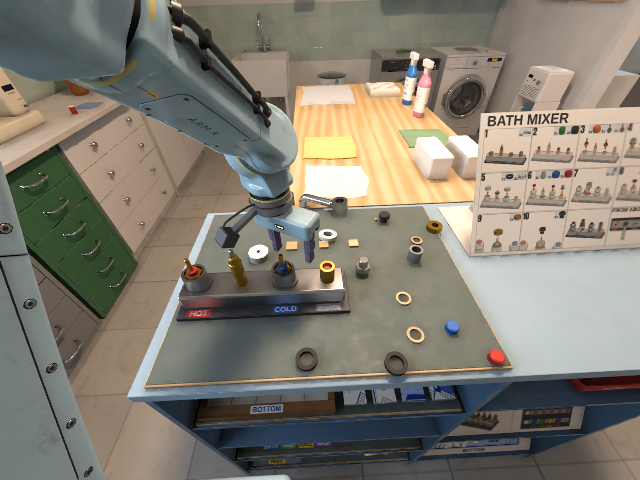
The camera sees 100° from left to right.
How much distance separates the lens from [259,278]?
1.663ft

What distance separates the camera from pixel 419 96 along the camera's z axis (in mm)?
1232

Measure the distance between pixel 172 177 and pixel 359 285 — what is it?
232.2 centimetres

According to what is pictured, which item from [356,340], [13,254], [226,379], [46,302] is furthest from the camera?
[46,302]

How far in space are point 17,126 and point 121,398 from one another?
4.341ft

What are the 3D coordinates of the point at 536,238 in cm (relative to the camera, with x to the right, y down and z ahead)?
(48.6, -0.3, 60.1)

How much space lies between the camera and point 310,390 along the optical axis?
1.389 feet

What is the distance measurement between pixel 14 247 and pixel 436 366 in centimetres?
48.4

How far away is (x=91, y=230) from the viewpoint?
1.451 metres

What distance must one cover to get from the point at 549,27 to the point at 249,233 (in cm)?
329.5

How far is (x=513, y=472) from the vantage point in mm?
998

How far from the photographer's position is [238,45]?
3046mm

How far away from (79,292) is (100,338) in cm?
27.3

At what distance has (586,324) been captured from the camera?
0.483m

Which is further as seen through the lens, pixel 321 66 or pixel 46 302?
pixel 321 66

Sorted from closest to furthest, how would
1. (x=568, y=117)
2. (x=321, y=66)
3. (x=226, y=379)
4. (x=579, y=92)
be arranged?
(x=226, y=379)
(x=568, y=117)
(x=579, y=92)
(x=321, y=66)

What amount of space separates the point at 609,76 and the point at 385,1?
2145 millimetres

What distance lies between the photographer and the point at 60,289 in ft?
4.144

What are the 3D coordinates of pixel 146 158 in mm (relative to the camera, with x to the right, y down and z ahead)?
(-1285, -603, 1982)

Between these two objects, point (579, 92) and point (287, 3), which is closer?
point (579, 92)

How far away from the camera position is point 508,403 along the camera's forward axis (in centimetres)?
58.6

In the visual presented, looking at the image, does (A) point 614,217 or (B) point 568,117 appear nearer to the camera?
(B) point 568,117

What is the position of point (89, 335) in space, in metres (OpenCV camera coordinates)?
(-1.214, 0.503, 1.409)
